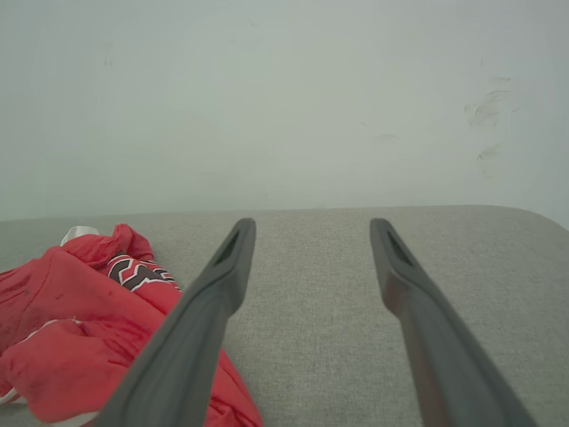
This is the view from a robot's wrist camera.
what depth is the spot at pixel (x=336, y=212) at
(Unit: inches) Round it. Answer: 18 inches.
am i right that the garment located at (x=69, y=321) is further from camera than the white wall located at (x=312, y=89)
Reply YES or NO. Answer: NO.
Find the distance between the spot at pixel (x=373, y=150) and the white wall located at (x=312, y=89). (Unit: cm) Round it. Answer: 18 centimetres.
